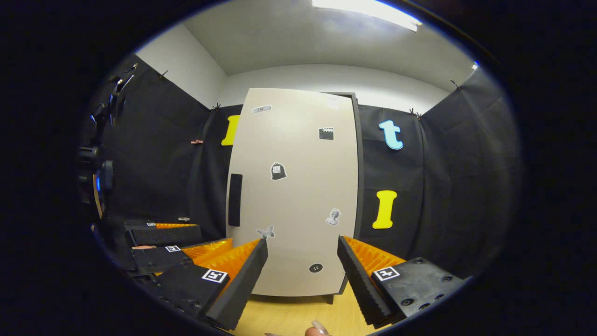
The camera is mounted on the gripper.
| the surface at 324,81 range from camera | 122 cm |
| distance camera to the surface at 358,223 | 38 cm |
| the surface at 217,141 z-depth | 101 cm |
